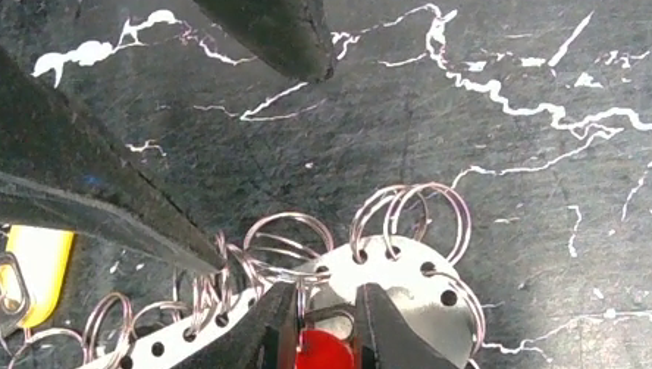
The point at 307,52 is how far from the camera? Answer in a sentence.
I'd estimate 14.9 cm.
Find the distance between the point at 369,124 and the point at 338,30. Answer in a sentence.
It's about 3.2 cm.
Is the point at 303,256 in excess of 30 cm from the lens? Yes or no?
No.
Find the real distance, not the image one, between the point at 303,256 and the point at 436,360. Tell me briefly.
Roughly 8.6 cm.
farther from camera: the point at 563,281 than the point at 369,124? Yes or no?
No.
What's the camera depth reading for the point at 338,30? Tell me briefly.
Around 19.2 cm.
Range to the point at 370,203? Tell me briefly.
Close to 17.5 cm.
